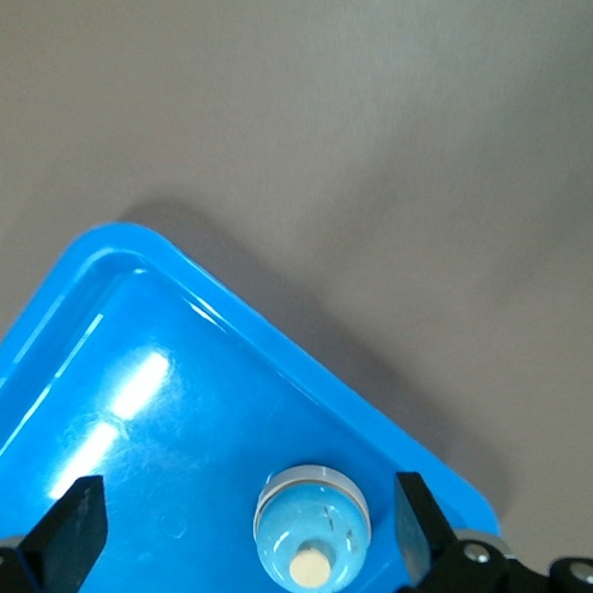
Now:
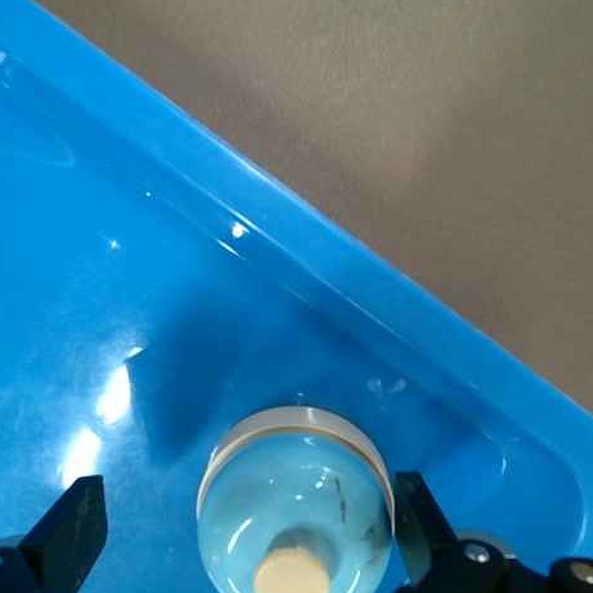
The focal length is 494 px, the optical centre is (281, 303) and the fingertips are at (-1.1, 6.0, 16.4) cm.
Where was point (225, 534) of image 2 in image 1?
[273, 540]
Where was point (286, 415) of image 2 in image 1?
[310, 471]
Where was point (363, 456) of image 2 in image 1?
[353, 498]
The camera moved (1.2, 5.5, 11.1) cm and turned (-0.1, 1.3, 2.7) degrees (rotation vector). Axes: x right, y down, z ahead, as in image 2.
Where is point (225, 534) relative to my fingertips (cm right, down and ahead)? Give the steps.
Same point in image 1: (273, 540)
Lens distortion: small
With the camera's turn undone = (273, 540) rotated by (0.1, -1.3, -2.7) degrees = (273, 539)
Disparity in x = 273 - 225 = 48 px
Pixels from centre = 273 - 281 = -8 px
Depth = (focal length × move right - pixels from centre × move ahead) / disparity = (494 × 1.2 - (-8) × 11.1) / 48 = (592.8 - (-88.8)) / 48 = 681.6 / 48 = 14.2 cm
Right of the camera = (x - centre x) × depth / focal length = (225 - 281) × 14.2 / 494 = -1.6 cm
Down from the camera = (y - centre y) × depth / focal length = (534 - 303) × 14.2 / 494 = 6.6 cm
Offset = (right, down, depth) - fingertips = (-1.6, 6.6, 14.2) - (-1.1, 6.0, 16.4) = (-0.5, 0.6, -2.2) cm
Would the fingertips close on that exact spot? yes
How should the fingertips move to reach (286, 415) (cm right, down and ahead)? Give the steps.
Same point in image 1: (310, 471)
Lens distortion: small
With the camera's turn undone = (310, 471) rotated by (0.1, -1.3, -2.7) degrees = (307, 469)
Disparity in y = 469 - 415 = 54 px
Pixels from centre = 469 - 303 = 166 px
Depth = (focal length × move down - pixels from centre × move ahead) / disparity = (494 × 5.5 - 166 × 11.1) / 54 = (2717 - 1842.6) / 54 = 874.4 / 54 = 16.2 cm
Right of the camera = (x - centre x) × depth / focal length = (286 - 281) × 16.2 / 494 = 0.2 cm
Down from the camera = (y - centre y) × depth / focal length = (415 - 303) × 16.2 / 494 = 3.7 cm
Offset = (right, down, depth) - fingertips = (0.2, 3.7, 16.2) - (-1.1, 6.0, 16.4) = (1.3, -2.3, -0.2) cm
Would the fingertips close on that exact spot? no
